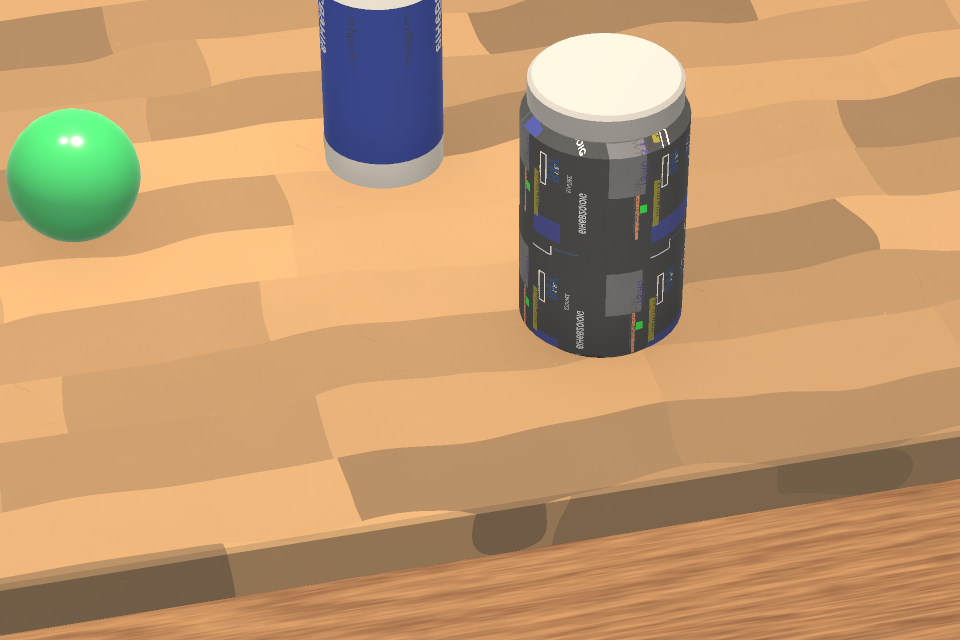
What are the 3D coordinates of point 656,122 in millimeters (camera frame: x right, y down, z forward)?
(78, -88, 1290)

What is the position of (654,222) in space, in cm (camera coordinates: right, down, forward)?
(7.9, -4.4, 132.0)

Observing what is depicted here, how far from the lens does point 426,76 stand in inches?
56.97

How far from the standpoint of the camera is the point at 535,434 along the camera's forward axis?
52.13 inches

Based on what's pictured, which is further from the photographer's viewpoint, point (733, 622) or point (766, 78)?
point (733, 622)

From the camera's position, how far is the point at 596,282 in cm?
133.3

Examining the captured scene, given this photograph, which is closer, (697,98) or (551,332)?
(551,332)

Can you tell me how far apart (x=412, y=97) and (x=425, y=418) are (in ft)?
0.636

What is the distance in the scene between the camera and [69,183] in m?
1.398

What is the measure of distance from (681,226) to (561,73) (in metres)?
0.094

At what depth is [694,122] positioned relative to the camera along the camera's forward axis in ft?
4.995

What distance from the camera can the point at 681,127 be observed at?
4.288ft

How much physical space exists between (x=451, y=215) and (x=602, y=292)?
14.7 centimetres

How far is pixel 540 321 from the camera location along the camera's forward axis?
1363 mm

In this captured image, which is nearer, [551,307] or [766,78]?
[551,307]

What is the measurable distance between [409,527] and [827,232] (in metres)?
0.296

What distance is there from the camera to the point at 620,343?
1.356m
